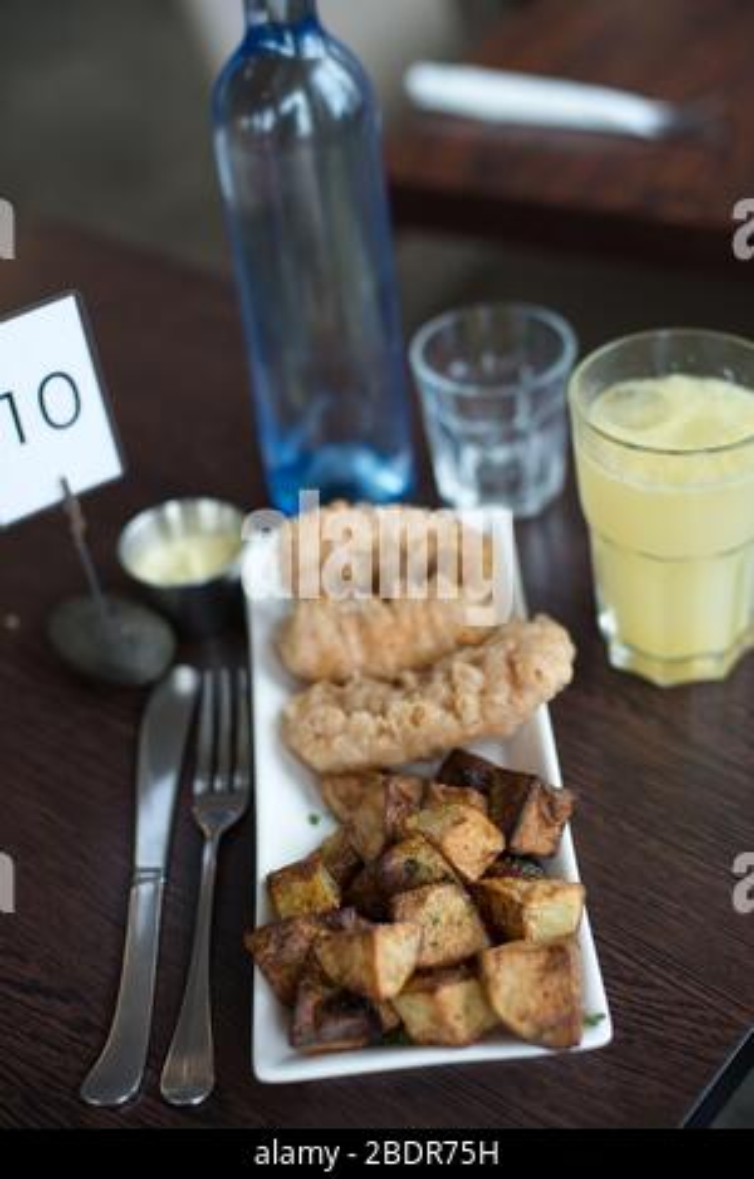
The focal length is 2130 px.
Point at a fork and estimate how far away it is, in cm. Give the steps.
Pixel: (212, 820)
Edges: (187, 1102), (227, 669)
Apparent span = sqrt((227 - 187)^2 + (1102 - 669)^2) = 435 px
Real span: about 16.6 cm
Distance from the camera = focal length * real span / apparent span = 2130 * 16.6 / 435 = 81.3 cm
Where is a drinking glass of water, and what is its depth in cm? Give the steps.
Pixel: (496, 405)
Edges: (491, 307), (506, 506)
Apparent span = sqrt((506 - 491)^2 + (506 - 307)^2) = 200 px
Real span: about 9.0 cm
Distance from the camera = focal length * real span / apparent span = 2130 * 9.0 / 200 = 95.8 cm
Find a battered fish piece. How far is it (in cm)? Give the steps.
Pixel: (431, 702)
Edges: (290, 747), (574, 657)
Apparent span = sqrt((574 - 290)^2 + (747 - 657)^2) = 298 px
Real span: about 11.0 cm
Distance from the camera = focal length * real span / apparent span = 2130 * 11.0 / 298 = 78.6 cm
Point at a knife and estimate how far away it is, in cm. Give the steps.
Pixel: (147, 888)
Edges: (116, 1104), (177, 667)
Apparent span = sqrt((177 - 116)^2 + (1104 - 667)^2) = 441 px
Real span: about 16.4 cm
Distance from the camera = focal length * real span / apparent span = 2130 * 16.4 / 441 = 79.2 cm
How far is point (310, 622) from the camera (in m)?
0.830
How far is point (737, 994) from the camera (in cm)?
72.4
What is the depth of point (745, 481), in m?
0.788
